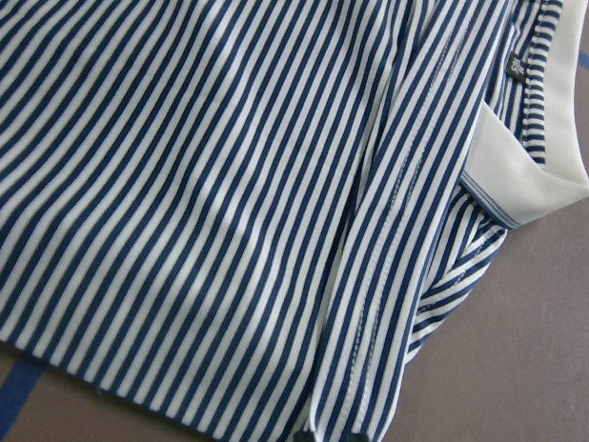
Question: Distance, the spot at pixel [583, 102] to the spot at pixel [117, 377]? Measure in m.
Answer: approximately 0.279 m

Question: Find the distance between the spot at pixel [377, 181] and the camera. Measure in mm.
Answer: approximately 192 mm

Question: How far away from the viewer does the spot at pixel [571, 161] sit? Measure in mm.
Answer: approximately 219 mm

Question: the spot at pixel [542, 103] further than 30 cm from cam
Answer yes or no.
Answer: no

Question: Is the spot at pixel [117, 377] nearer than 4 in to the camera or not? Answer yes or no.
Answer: no

